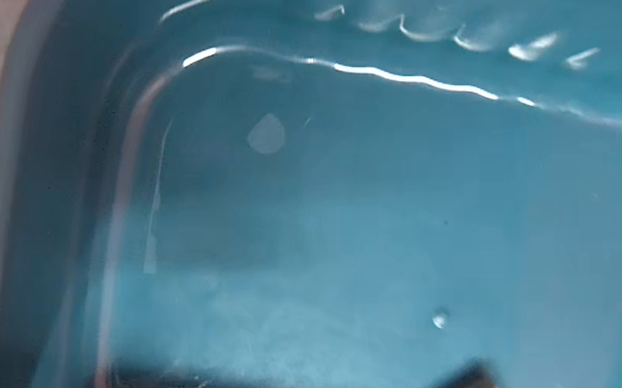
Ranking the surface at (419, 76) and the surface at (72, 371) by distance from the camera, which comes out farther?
surface at (419, 76)

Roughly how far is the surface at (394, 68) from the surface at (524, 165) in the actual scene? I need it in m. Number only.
0.050

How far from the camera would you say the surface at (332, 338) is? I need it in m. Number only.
0.168

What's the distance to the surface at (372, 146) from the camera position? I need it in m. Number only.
0.167

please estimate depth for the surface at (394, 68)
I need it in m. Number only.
0.165

